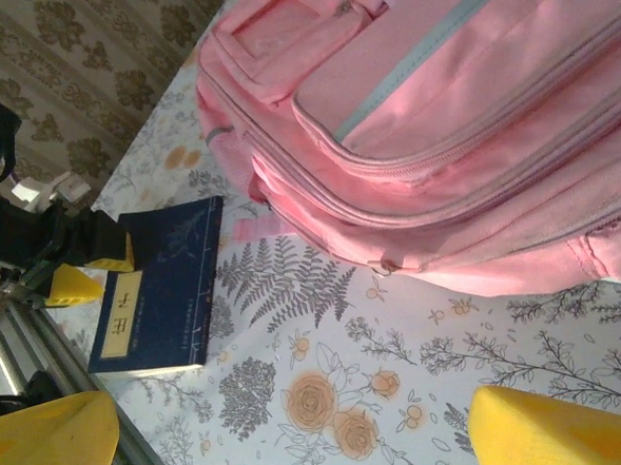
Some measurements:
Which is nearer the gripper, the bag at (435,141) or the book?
the bag

